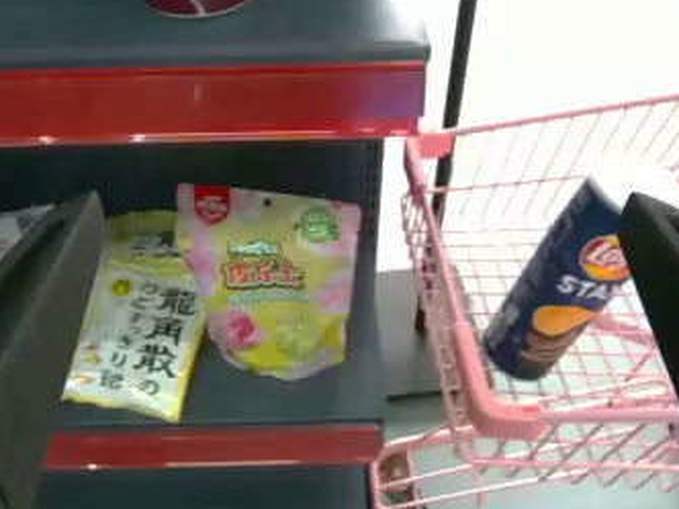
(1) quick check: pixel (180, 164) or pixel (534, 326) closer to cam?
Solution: pixel (534, 326)
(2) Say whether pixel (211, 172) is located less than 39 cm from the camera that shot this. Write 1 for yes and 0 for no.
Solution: 0
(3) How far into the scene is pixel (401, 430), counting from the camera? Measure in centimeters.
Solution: 122
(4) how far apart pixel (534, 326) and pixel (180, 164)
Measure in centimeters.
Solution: 44
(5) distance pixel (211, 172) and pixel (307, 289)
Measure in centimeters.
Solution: 25
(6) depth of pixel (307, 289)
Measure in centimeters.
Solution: 62
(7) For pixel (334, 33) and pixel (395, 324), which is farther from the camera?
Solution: pixel (395, 324)
